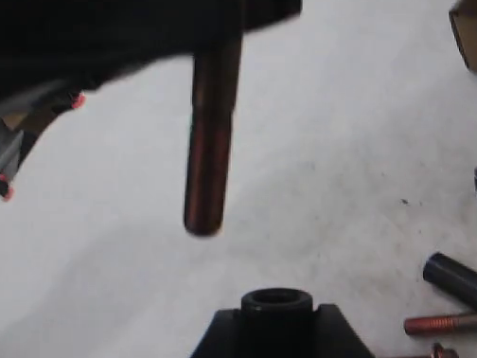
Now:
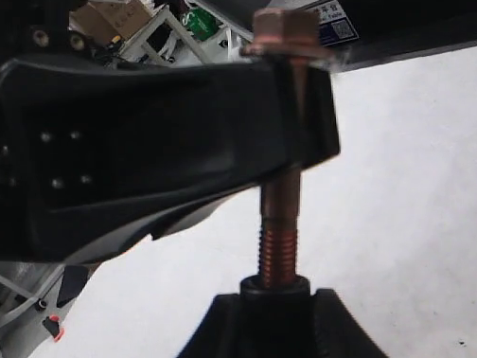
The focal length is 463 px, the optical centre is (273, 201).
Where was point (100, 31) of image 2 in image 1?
out of view
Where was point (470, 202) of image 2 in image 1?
[434, 64]
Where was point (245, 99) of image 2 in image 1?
out of view
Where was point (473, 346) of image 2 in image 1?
[415, 204]
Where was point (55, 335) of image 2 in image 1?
[4, 195]
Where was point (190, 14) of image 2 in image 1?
out of view
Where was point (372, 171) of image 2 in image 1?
[337, 33]
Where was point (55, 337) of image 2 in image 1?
[4, 197]
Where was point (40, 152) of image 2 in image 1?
moved
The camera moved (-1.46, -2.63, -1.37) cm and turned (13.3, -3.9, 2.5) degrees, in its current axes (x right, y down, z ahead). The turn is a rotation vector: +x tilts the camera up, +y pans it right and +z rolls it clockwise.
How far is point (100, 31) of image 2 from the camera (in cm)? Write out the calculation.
Match in image 1: out of view, so can't triangulate
Estimated depth ≈ 235.7 cm
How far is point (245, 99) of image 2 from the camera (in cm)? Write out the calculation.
Match in image 1: out of view, so can't triangulate
Estimated depth ≈ 10.3 cm
